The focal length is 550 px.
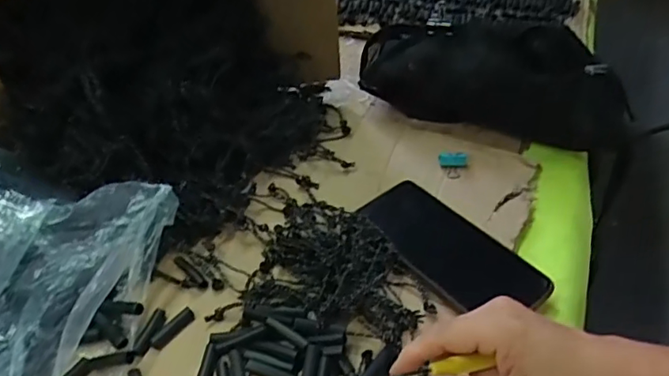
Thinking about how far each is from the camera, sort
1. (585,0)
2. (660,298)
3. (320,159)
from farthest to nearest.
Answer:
(660,298) > (585,0) > (320,159)

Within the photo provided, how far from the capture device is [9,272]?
389 mm

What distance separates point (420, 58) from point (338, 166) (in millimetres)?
146

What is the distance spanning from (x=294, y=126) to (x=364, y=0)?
1.146 feet

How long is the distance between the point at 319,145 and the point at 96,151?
0.682 ft

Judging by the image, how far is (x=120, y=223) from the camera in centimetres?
41.3

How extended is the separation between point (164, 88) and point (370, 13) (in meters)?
0.39

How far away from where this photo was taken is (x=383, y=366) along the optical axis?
0.38m

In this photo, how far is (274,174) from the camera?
0.53 metres

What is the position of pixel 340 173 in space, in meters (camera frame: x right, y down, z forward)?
(0.006, -0.014, 0.539)

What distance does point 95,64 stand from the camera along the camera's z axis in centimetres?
46.2

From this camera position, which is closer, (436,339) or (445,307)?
(436,339)

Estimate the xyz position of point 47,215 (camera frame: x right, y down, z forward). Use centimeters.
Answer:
(-20.3, 1.9, 38.7)

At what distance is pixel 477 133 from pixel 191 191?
0.30m

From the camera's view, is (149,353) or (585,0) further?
(585,0)

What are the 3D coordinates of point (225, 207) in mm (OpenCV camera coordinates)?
(-93, 17, 469)

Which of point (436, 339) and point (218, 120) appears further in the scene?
point (218, 120)

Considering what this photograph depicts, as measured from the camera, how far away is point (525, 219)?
19.65 inches

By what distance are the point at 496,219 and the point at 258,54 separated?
28.2cm

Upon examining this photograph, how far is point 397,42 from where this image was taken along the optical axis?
23.60 inches

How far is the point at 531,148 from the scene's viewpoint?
56.4 cm

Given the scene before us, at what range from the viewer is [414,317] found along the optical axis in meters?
0.41

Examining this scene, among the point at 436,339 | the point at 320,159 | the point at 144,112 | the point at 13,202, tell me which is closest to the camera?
the point at 436,339
